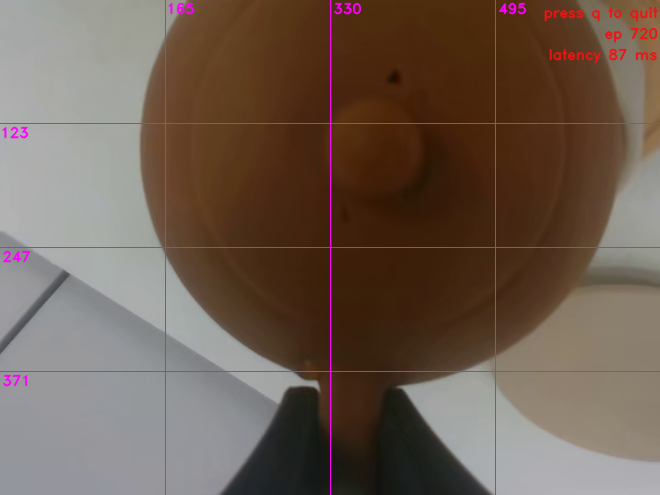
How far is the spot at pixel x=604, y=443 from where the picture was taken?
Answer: 10.2 inches
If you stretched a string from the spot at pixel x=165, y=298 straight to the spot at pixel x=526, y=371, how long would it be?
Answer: 6.8 inches
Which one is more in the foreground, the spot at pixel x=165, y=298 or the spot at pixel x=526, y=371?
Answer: the spot at pixel x=526, y=371
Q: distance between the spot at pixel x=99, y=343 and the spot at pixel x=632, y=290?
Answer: 9.7 inches
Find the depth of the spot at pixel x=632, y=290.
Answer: 8.5 inches
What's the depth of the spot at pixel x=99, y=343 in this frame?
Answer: 12.7 inches
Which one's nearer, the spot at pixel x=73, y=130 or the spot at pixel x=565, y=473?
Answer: the spot at pixel x=73, y=130
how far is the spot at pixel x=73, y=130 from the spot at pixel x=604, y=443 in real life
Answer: 9.8 inches
